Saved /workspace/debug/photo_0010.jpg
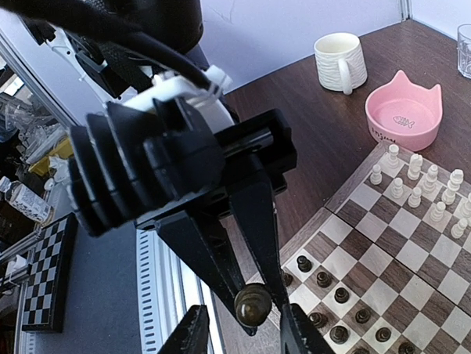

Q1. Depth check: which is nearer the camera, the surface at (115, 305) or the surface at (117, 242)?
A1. the surface at (115, 305)

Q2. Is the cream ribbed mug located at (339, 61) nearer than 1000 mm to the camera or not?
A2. yep

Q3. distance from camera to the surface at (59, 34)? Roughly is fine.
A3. 295 mm

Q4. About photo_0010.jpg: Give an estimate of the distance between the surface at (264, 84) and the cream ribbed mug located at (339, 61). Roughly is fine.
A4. 210 mm

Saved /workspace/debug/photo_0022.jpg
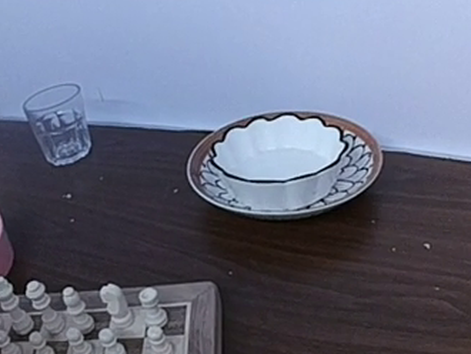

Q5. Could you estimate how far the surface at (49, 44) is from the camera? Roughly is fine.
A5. 730 mm

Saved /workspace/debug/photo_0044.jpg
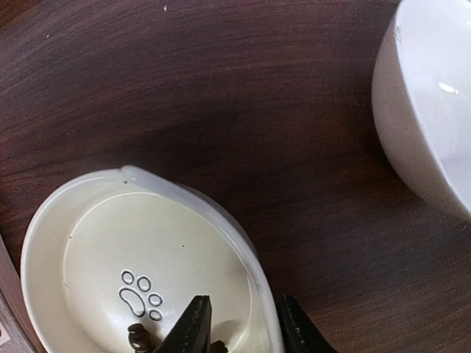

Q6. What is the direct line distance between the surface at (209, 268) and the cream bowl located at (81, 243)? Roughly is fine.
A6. 69 mm

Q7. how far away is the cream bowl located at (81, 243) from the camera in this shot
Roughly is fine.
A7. 110 mm

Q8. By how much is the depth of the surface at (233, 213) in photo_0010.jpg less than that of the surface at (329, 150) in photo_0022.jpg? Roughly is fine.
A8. 391 mm

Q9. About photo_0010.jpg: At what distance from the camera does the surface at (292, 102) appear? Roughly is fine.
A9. 510 mm

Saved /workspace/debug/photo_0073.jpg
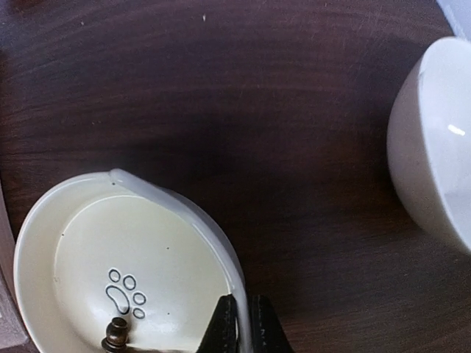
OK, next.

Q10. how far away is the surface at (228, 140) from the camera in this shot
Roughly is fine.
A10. 140 mm

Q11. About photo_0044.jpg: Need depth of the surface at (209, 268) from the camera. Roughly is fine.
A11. 110 mm

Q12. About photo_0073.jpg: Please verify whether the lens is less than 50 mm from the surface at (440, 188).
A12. nope

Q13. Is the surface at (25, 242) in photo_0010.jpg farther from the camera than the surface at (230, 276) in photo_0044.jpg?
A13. yep

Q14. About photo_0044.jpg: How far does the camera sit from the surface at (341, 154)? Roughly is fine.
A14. 128 mm

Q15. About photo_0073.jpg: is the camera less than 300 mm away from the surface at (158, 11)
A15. yep

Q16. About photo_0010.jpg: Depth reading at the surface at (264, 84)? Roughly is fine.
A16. 586 mm

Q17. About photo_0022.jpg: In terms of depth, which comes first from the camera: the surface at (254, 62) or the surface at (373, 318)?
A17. the surface at (373, 318)

